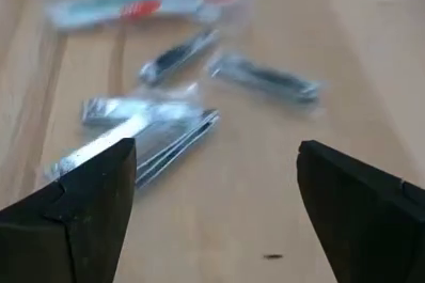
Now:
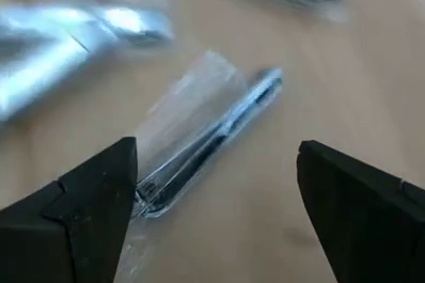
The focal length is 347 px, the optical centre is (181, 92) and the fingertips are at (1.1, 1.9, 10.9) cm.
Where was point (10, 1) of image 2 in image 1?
[109, 96]
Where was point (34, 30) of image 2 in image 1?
[121, 113]
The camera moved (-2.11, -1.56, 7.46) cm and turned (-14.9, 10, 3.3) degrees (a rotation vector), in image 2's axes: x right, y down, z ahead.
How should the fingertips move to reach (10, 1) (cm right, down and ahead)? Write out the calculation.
In image 1: (109, 96)
Lens distortion: small
With the camera's turn undone = (109, 96) rotated by (14.9, -10, -3.3) degrees = (37, 8)
Parallax in x = 37 − 10 = 27 px
Pixels from centre = 37 − 181 = -144 px
Depth = (focal length × move right − pixels from centre × move ahead) ÷ parallax = (347 × (-2.11) − (-144) × 7.46) ÷ 27 = (-732.17 − (-1074.24)) ÷ 27 = 342.07 ÷ 27 = 12.7 cm
Right of the camera = (x − centre x) × depth ÷ focal length = (10 − 181) × 12.7 ÷ 347 = -6.3 cm
Down from the camera = (y − centre y) × depth ÷ focal length = (1 − 92) × 12.7 ÷ 347 = -3.3 cm
Offset = (right, down, depth) − fingertips = (-6.3, -3.3, 12.7) − (1.1, 1.9, 10.9) = (-7.4, -5.2, 1.8) cm
Would the fingertips close on that exact spot? no
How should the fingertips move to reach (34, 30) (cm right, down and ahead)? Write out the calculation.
In image 1: (121, 113)
Lens distortion: small
With the camera's turn undone = (121, 113) rotated by (14.9, -10, -3.3) degrees = (53, 26)
Parallax in x = 53 − 34 = 19 px
Pixels from centre = 53 − 181 = -128 px
Depth = (focal length × move right − pixels from centre × move ahead) ÷ parallax = (347 × (-2.11) − (-128) × 7.46) ÷ 19 = (-732.17 − (-954.88)) ÷ 19 = 222.71 ÷ 19 = 11.7 cm
Right of the camera = (x − centre x) × depth ÷ focal length = (34 − 181) × 11.7 ÷ 347 = -5.0 cm
Down from the camera = (y − centre y) × depth ÷ focal length = (30 − 92) × 11.7 ÷ 347 = -2.1 cm
Offset = (right, down, depth) − fingertips = (-5.0, -2.1, 11.7) − (1.1, 1.9, 10.9) = (-6.1, -4.0, 0.8) cm
Would the fingertips close on that exact spot? no
